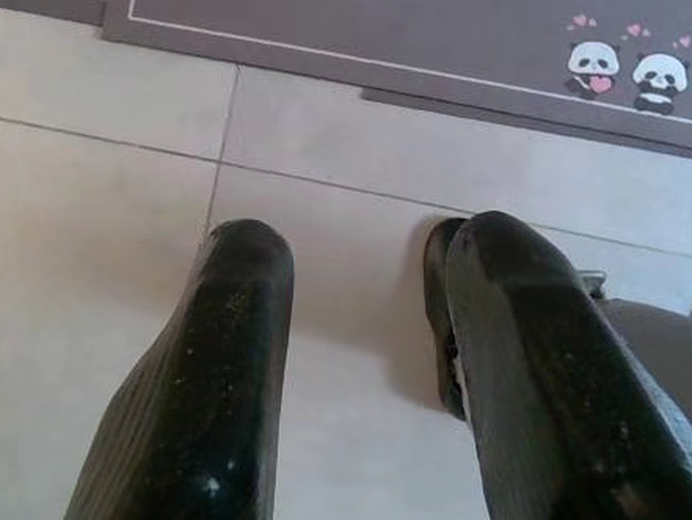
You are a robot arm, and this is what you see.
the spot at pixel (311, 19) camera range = 59.5 cm
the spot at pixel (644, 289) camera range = 62.9 cm
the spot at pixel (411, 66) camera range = 60.0 cm
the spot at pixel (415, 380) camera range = 63.9 cm
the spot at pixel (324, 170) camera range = 61.7 cm
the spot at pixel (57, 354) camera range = 63.7 cm
